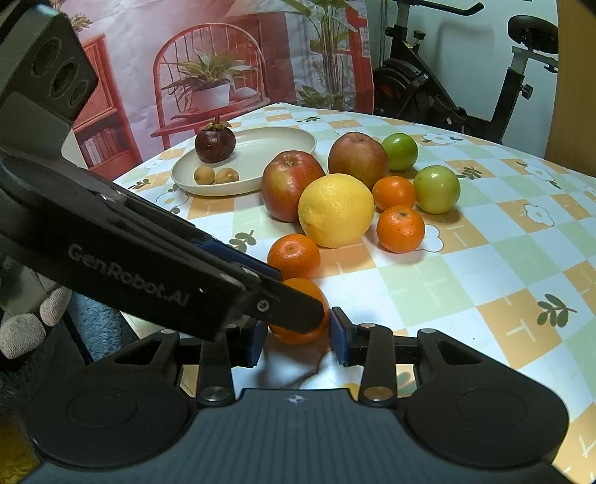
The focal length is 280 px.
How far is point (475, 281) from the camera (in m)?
0.176
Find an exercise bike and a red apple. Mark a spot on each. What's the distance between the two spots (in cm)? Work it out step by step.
Exercise bike: at (428, 82), depth ≈ 93.1 cm
Red apple: at (291, 184), depth ≈ 22.4 cm
Gap across the image ≈ 85.4 cm
Depth gap = 93.1 - 22.4 = 70.7 cm
Distance = √(gap across the image² + depth gap²) = √(85.4² + 70.7²) = 110.9 cm
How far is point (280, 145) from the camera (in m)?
0.397
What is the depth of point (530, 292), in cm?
15.5
